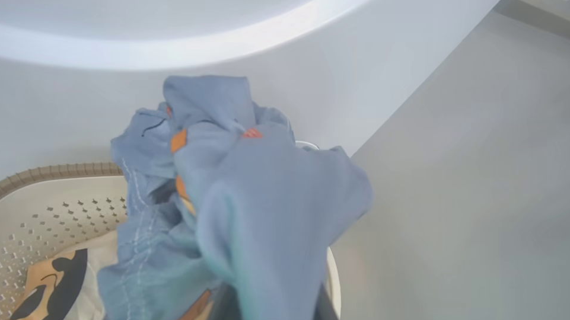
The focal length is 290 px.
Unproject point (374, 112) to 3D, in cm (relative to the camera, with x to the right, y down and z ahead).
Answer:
(10.5, -5.5, 35.0)

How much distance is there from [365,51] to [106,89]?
220mm

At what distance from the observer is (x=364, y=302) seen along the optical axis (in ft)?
1.330

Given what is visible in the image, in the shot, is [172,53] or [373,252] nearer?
[172,53]

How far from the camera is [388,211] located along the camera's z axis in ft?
1.705

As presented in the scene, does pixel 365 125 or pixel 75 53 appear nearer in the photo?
pixel 75 53

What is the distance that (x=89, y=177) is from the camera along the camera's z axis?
0.262 m

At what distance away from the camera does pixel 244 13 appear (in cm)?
23.0

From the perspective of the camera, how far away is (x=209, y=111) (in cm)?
8.8

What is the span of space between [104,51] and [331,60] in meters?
0.182

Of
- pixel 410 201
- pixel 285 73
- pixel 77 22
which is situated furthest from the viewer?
pixel 410 201

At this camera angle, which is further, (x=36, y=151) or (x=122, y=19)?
(x=36, y=151)

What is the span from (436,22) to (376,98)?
0.091m

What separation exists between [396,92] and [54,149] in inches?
13.94

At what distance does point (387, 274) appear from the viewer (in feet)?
1.455

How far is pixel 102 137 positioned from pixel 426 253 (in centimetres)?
50.2

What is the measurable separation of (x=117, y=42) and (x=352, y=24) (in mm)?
180

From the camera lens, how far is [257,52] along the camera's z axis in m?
0.244

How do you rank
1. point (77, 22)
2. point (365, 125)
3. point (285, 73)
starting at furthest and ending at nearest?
point (365, 125) > point (285, 73) > point (77, 22)

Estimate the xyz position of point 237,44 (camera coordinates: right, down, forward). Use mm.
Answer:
(-38, -92, 242)

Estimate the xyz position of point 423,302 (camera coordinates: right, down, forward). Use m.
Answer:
(0.215, 0.221, 0.430)

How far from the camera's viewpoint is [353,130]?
14.76 inches

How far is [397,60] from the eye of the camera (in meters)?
0.285
